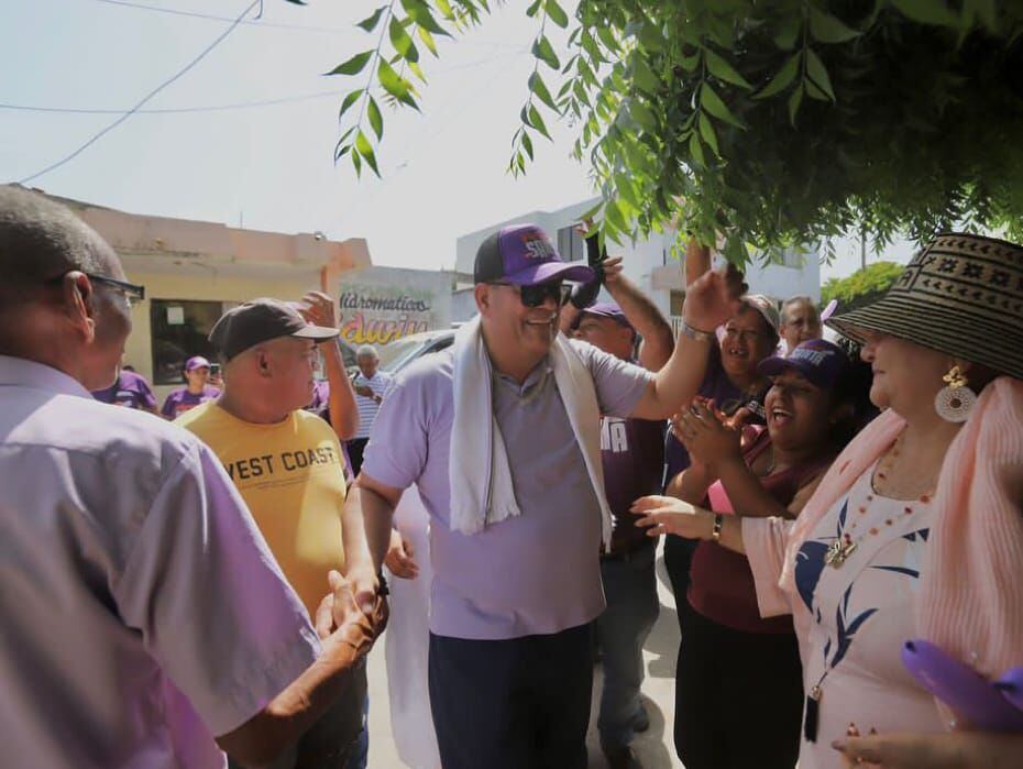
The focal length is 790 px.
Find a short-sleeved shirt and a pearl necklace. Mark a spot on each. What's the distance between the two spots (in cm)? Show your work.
Short-sleeved shirt: pixel (547, 496), depth ≈ 154.9 cm
Pearl necklace: pixel (846, 537), depth ≈ 115.2 cm
Gap in the image plane ≈ 41.6 cm
Depth gap = 154.9 − 115.2 = 39.7 cm
Distance = √(gap in the image plane² + depth gap²) = √(41.6² + 39.7²) = 57.5 cm
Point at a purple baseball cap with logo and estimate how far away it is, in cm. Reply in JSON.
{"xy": [524, 259], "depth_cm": 157.4}
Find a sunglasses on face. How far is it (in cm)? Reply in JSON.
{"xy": [114, 284], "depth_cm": 101.1}
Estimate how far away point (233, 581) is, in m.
0.967
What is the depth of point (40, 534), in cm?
87.2
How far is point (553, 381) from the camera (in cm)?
163.4
